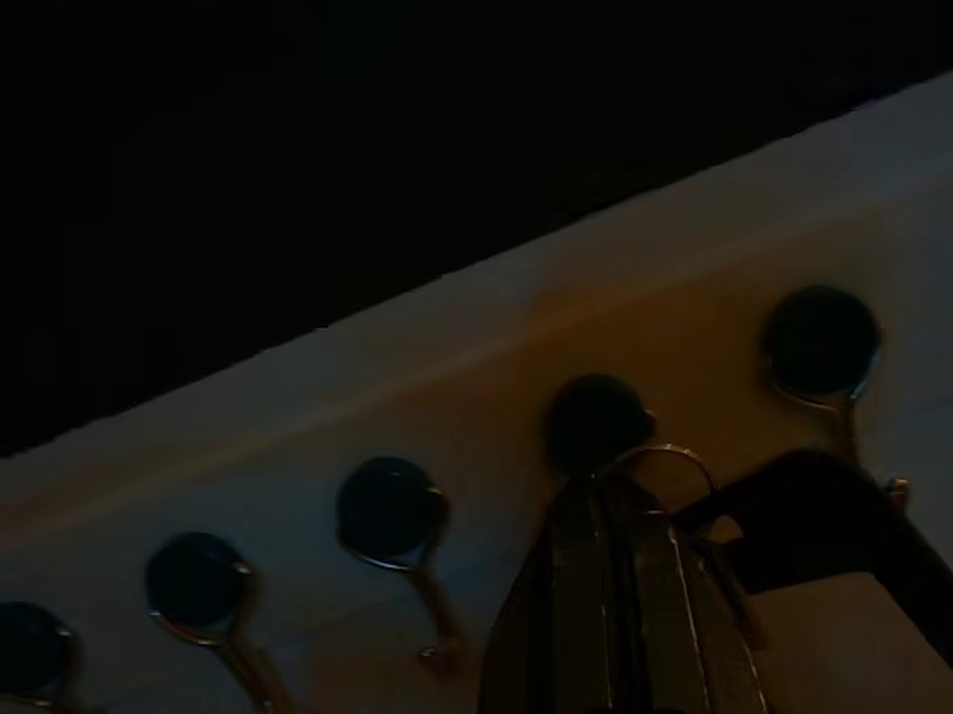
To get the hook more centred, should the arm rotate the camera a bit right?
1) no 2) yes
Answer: 1) no
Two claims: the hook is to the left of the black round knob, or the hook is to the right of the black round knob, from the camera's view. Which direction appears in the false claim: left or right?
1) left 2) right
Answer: 2) right
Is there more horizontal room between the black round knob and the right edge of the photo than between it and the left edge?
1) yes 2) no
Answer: 1) yes
